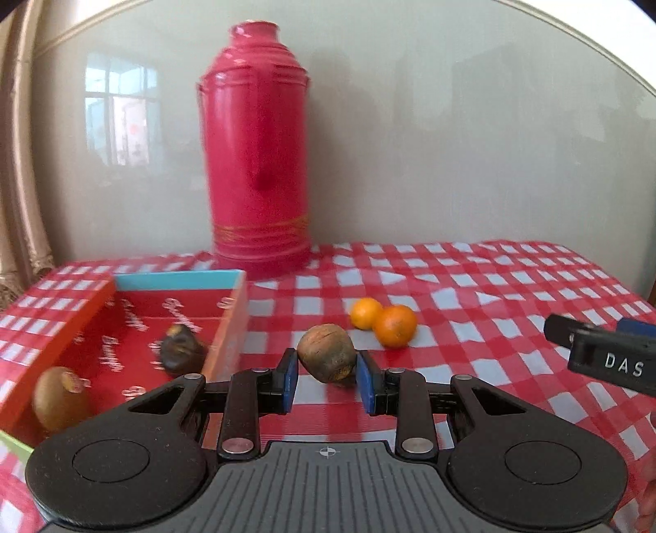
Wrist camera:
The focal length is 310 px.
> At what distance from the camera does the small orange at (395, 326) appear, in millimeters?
264
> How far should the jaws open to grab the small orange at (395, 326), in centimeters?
3.7
